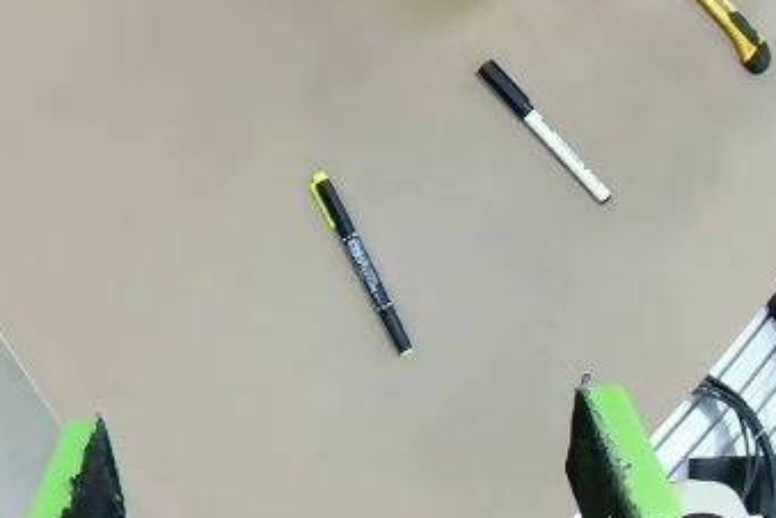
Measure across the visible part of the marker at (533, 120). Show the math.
True size: about 13.5 cm
Edge pixels: (484, 64), (604, 200)
Apparent size = sqrt((604 - 484)^2 + (200 - 64)^2) = 181 px
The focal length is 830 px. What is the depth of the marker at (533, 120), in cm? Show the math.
Distance = focal length * true size / apparent size = 830 * 13.5 / 181 = 61.9 cm
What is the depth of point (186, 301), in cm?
52.6
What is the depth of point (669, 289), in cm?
57.4
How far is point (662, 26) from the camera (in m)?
0.65
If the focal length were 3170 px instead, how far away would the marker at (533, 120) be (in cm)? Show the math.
Distance = focal length * true size / apparent size = 3170 * 13.5 / 181 = 236.4 cm
